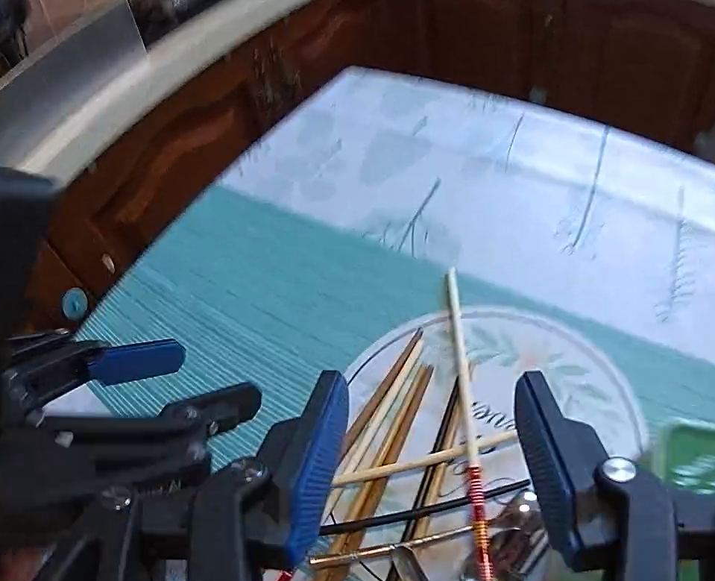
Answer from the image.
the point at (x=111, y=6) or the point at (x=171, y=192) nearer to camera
The point at (x=111, y=6).

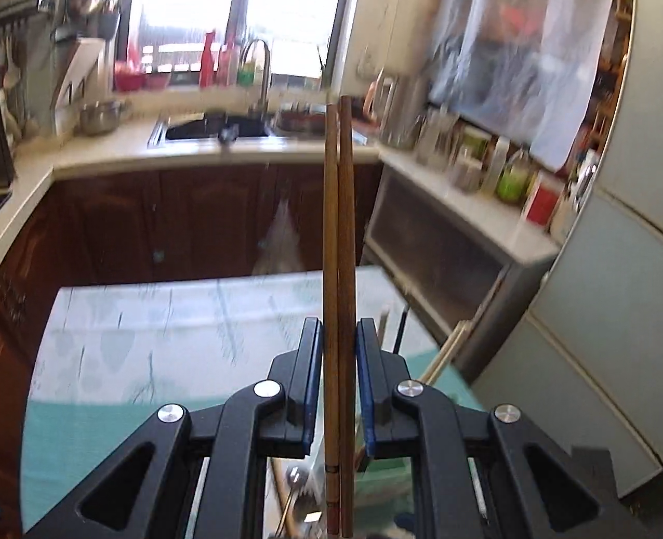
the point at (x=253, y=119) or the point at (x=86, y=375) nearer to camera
The point at (x=86, y=375).

